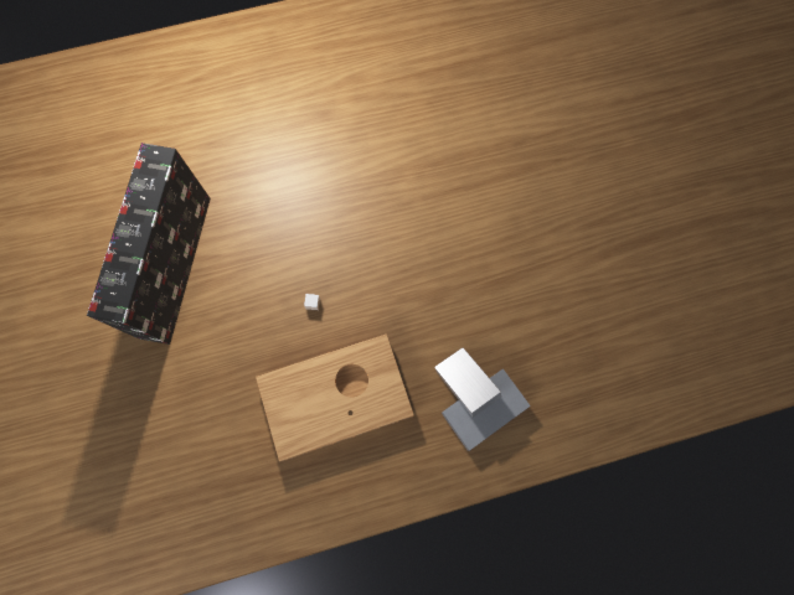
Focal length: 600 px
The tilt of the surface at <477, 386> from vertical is 68°.
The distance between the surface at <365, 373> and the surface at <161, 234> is 0.35 m.
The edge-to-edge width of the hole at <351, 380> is 0.05 m.
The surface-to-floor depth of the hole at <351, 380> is 0.02 m.
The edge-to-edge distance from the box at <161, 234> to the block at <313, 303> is 0.19 m.
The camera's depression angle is 76°.
